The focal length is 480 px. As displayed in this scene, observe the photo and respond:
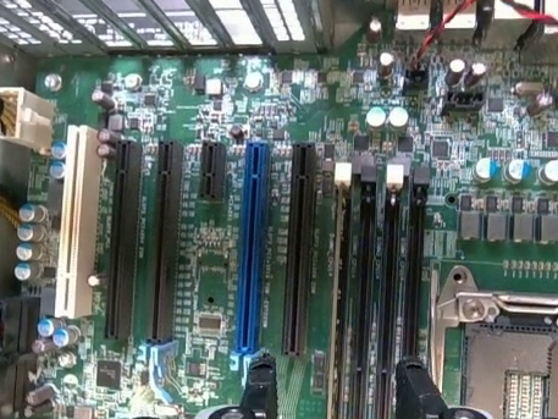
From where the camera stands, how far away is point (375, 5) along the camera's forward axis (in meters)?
0.20

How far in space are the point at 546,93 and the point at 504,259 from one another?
6.8cm

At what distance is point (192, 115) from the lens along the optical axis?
22.6 cm

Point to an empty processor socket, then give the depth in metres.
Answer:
(519, 369), 0.186 metres

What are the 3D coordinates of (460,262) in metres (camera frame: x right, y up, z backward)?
(0.076, -0.022, -0.197)

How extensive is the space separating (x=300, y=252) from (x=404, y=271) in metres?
0.04

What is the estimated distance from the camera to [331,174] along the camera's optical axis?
21.1 centimetres

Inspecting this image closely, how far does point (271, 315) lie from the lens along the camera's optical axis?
21.0cm

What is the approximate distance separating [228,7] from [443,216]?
0.12m

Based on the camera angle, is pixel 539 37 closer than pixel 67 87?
Yes

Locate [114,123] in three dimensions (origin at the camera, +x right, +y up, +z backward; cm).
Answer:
(-7.7, 4.0, -23.1)

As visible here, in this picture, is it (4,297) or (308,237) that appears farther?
(4,297)

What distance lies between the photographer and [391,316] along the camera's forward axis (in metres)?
0.20

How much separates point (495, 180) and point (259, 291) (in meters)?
0.11

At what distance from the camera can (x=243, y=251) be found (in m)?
0.20

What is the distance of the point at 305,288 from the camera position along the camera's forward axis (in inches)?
8.02

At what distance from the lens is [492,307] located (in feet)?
0.62

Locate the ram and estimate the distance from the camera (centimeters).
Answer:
(338, 295), 20.3 centimeters

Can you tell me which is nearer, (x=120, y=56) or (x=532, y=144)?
(x=532, y=144)
